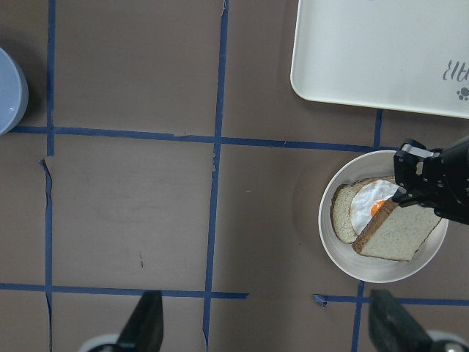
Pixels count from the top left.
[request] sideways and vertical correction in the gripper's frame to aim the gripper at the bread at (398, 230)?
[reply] Right 20.2cm; down 4.7cm
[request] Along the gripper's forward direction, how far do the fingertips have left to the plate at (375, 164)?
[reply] Approximately 35.5cm
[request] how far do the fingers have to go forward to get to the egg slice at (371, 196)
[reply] Approximately 33.9cm
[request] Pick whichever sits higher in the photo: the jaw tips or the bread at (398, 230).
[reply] The bread at (398, 230)
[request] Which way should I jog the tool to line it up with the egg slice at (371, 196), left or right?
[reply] Right
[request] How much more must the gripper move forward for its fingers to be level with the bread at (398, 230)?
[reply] Approximately 29.4cm
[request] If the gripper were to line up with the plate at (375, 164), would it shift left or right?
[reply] Right
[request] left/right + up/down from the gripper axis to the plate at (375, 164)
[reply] Right 19.2cm; up 3.7cm
